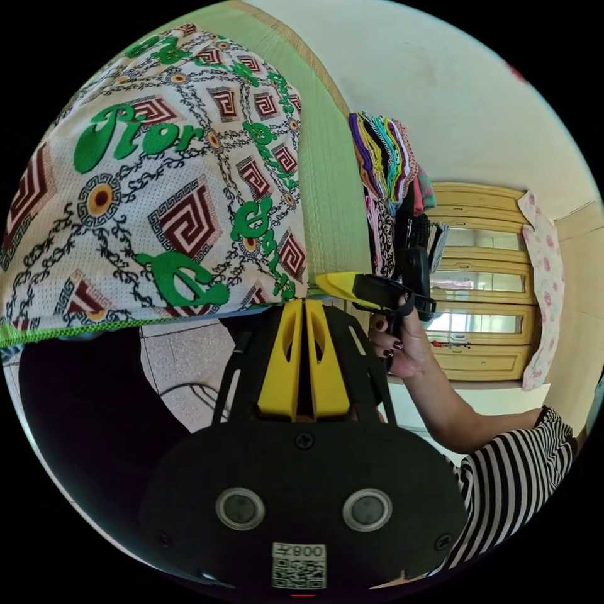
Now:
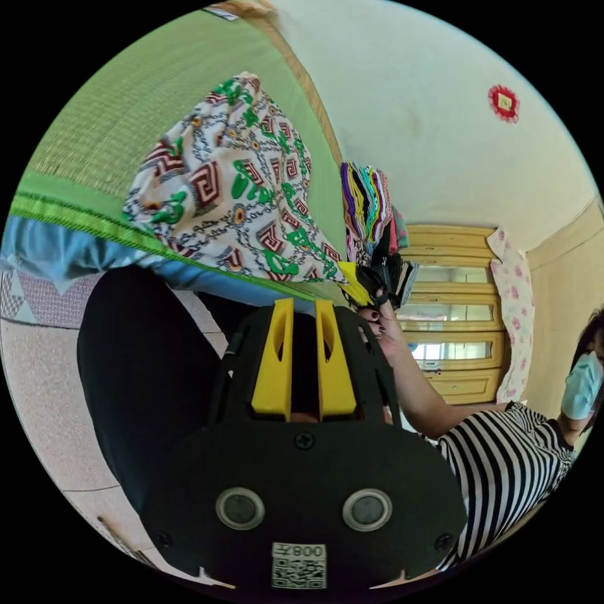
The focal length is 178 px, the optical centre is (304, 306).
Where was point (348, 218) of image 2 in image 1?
[365, 174]
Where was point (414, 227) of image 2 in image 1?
[440, 185]
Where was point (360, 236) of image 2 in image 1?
[380, 195]
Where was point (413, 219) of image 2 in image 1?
[437, 176]
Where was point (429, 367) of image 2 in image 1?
[458, 341]
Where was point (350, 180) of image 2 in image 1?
[362, 131]
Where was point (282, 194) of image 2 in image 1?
[245, 138]
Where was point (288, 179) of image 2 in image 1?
[260, 118]
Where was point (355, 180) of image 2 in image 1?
[368, 132]
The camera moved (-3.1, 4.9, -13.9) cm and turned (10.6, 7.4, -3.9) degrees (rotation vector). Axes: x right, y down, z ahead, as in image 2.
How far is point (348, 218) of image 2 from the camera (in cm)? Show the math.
In image 1: (365, 174)
Lens distortion: too large to triangulate
Depth ≈ 96.3 cm
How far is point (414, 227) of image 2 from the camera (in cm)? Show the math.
In image 1: (440, 185)
Lens distortion: too large to triangulate
Depth ≈ 165.0 cm
